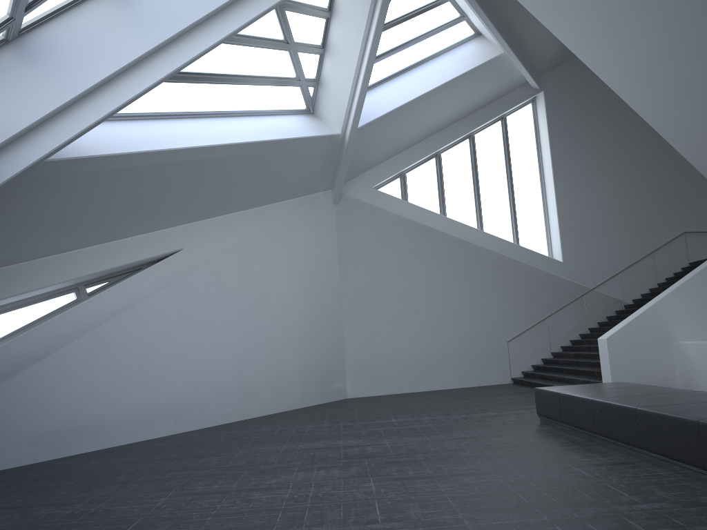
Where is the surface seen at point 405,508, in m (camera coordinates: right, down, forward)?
(0.46, 2.12, 5.35)

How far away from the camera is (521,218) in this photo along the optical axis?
20.4m

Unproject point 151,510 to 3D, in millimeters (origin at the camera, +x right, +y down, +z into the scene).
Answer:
(-1937, 2354, 5873)

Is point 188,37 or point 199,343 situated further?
point 199,343

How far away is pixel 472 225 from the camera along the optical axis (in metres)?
19.8

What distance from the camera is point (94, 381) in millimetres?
10301

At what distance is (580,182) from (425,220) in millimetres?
5930

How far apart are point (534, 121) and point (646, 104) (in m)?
8.09

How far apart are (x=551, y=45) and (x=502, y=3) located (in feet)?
13.4

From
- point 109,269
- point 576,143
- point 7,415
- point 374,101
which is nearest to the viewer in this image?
point 7,415

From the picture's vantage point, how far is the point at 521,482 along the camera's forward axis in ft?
19.8

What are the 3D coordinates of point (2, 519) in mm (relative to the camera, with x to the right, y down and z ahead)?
(-3371, 2450, 5880)

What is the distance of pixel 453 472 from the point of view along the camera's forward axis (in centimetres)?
666

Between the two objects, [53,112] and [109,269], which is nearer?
[53,112]

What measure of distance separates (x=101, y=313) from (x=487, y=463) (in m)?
7.07

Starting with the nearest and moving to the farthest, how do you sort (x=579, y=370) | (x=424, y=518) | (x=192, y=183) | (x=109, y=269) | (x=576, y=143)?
(x=424, y=518) → (x=109, y=269) → (x=192, y=183) → (x=579, y=370) → (x=576, y=143)

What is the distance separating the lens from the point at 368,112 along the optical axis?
16766 millimetres

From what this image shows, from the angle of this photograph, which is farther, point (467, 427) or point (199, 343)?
point (199, 343)

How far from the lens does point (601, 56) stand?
12.6 m

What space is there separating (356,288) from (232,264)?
4.96 m

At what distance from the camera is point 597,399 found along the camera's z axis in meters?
7.66

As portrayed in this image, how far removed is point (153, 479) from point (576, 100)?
62.0 feet

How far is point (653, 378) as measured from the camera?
1247 cm
